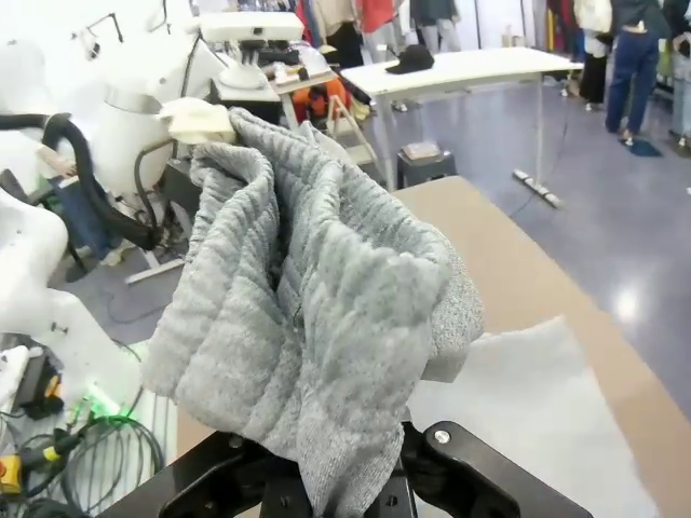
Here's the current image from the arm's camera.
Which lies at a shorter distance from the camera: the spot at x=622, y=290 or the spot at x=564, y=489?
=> the spot at x=564, y=489
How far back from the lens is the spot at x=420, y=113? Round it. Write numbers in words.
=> three hundred sixty-one centimetres
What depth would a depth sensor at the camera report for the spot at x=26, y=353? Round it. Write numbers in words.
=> seventy-four centimetres
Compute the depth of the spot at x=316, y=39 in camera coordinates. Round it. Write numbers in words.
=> three hundred thirty-two centimetres
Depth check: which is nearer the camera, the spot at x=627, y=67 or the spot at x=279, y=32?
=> the spot at x=279, y=32
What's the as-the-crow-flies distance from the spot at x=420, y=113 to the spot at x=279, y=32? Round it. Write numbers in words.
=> three hundred sixty-nine centimetres
